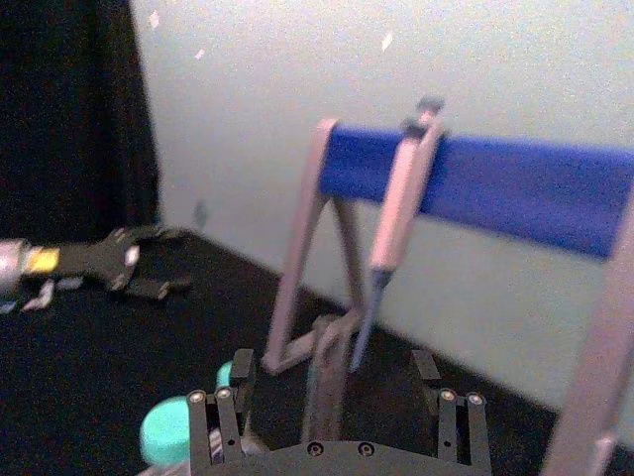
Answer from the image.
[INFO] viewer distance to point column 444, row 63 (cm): 41.0
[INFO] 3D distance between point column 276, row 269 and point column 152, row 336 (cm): 25.7
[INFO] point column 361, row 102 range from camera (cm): 49.8
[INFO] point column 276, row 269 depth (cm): 70.2
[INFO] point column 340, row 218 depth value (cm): 45.7
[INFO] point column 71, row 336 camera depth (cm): 49.5
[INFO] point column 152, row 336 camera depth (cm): 49.9
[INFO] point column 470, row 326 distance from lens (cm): 45.0
